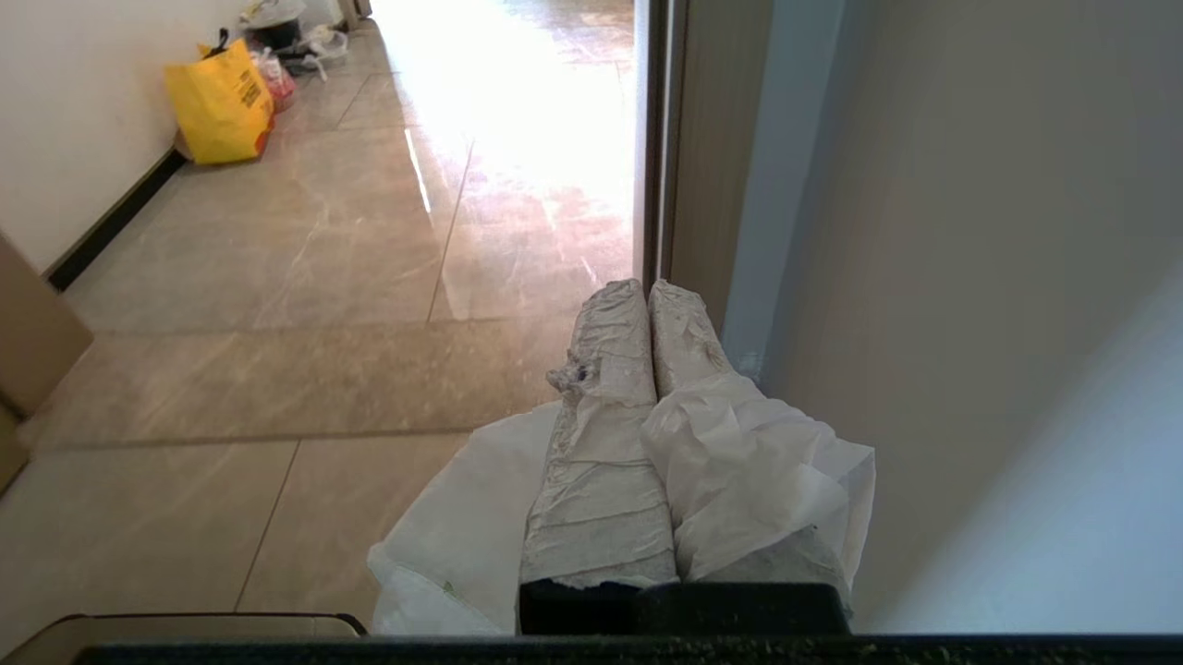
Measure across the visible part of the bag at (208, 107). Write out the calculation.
Actual size ≈ 23.5 cm
Endpoints: (176, 117), (266, 89)
Apparent size = sqrt((266 - 176)^2 + (117 - 89)^2) = 94 px
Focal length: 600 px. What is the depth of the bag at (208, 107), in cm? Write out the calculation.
Depth = focal length * actual size / apparent size = 600 * 23.5 / 94 = 150.0 cm
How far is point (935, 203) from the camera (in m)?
0.408
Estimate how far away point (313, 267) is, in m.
1.233
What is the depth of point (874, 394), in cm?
51.4
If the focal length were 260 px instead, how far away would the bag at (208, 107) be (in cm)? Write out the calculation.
Depth = focal length * actual size / apparent size = 260 * 23.5 / 94 = 65.0 cm
